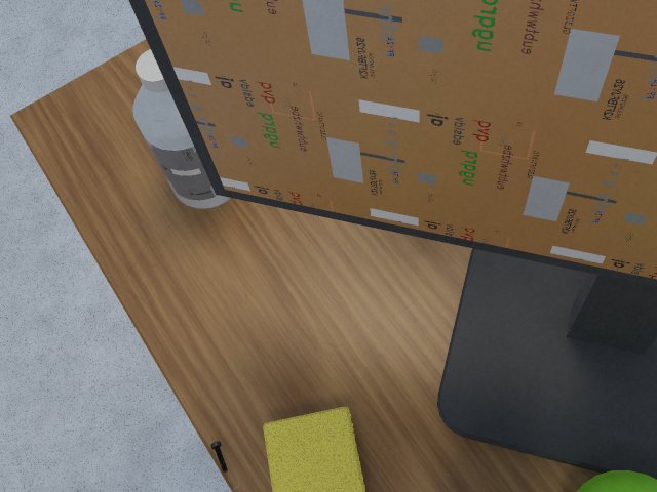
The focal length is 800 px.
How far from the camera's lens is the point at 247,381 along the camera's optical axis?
0.613 m

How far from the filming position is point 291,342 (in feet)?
2.045

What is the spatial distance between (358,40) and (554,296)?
1.105 feet

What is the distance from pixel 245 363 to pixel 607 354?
0.891 ft

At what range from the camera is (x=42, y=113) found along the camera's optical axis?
29.45 inches

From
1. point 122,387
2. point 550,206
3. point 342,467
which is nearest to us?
point 550,206

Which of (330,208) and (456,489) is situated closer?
(330,208)

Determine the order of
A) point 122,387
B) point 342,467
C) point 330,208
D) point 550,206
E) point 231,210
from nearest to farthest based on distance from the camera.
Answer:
point 550,206, point 330,208, point 342,467, point 231,210, point 122,387

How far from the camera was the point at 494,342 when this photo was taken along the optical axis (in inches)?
23.51

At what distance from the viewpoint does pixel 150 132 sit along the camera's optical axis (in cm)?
59.1

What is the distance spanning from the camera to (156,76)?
0.557 meters

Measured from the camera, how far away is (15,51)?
1988 mm

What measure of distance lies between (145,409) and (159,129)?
3.502 ft

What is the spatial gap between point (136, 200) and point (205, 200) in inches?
2.69

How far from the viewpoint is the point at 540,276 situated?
0.617m

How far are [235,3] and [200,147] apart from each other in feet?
0.456

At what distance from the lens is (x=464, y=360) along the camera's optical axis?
0.594 meters

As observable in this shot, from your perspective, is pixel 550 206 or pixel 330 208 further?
pixel 330 208

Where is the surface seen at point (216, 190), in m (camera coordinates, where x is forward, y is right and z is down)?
(0.515, -0.073, -0.036)

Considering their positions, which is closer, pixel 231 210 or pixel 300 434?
pixel 300 434

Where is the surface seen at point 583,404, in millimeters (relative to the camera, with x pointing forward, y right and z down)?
(571, 183, 114)

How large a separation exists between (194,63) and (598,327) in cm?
34.1

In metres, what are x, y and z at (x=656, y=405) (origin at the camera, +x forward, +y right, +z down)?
(0.566, 0.233, 0.113)
